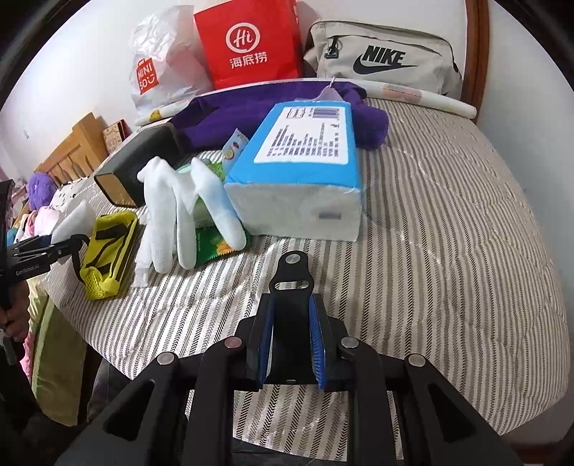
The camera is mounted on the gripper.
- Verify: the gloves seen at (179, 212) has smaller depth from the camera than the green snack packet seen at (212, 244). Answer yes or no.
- yes
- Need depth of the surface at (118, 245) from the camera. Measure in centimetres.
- Approximately 17.9 cm.
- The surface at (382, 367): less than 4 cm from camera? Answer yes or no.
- no
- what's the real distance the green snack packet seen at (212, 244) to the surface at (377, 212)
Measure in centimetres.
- Approximately 14.5 cm.
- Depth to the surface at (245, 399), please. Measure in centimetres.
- Close to 11.2 cm.
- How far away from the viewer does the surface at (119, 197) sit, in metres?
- Roughly 0.228 m.
